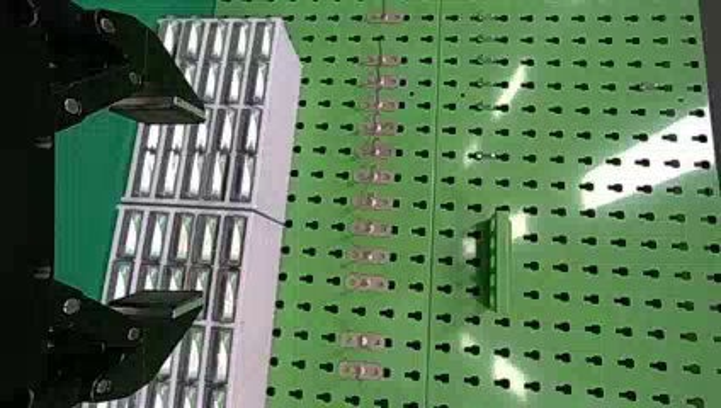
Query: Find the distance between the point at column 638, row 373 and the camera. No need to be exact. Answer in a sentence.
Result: The range from the camera to the point at column 638, row 373 is 60 cm.
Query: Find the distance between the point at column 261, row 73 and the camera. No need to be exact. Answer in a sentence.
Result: The range from the camera to the point at column 261, row 73 is 59 cm.
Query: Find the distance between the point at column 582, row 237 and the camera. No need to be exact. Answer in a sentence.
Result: The range from the camera to the point at column 582, row 237 is 65 cm.
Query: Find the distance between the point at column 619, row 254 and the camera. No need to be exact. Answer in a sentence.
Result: The range from the camera to the point at column 619, row 254 is 63 cm.
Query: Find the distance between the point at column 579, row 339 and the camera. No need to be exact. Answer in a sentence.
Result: The range from the camera to the point at column 579, row 339 is 61 cm.
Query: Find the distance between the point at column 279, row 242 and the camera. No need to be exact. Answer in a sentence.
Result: The range from the camera to the point at column 279, row 242 is 68 cm.
